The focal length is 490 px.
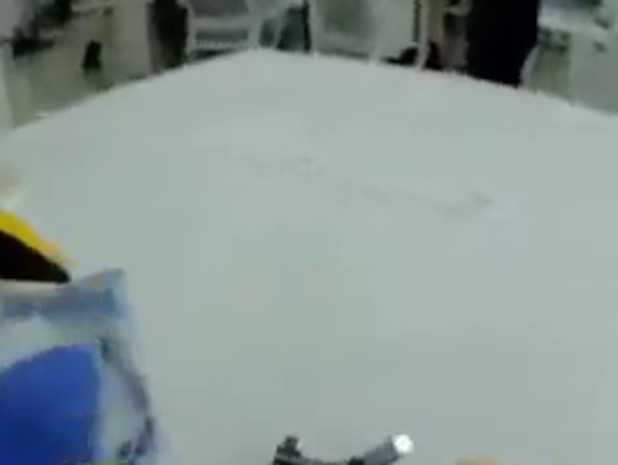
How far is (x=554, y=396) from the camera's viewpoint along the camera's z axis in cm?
25.7

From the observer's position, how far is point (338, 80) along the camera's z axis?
90.5 cm

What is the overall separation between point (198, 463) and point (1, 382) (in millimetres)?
136

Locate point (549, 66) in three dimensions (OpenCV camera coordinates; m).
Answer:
(1.487, -1.035, 2.672)

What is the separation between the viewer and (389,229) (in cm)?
42.6

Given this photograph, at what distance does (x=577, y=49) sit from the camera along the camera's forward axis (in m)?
2.465

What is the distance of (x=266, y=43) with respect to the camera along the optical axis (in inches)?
120.58

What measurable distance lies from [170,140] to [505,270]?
448mm

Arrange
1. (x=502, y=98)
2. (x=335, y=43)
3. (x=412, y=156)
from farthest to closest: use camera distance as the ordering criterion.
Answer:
(x=335, y=43) > (x=502, y=98) > (x=412, y=156)

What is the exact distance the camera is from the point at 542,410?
0.249 m

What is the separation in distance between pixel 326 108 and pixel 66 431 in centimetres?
61.4

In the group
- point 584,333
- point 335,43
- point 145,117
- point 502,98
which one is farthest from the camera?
point 335,43

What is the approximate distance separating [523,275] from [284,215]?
0.703 feet

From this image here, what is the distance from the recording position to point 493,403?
0.256 metres

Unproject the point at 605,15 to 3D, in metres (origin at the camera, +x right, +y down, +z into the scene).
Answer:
(3.190, -2.358, 4.235)

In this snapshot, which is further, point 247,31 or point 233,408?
point 247,31

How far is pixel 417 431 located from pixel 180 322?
0.555 feet

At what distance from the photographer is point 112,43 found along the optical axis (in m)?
4.359

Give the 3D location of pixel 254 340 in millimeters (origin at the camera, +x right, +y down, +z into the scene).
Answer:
(-34, 68, 304)

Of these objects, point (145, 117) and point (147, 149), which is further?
point (145, 117)

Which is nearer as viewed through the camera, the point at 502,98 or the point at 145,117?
the point at 145,117

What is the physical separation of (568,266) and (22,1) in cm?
564.8

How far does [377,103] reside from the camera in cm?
77.5
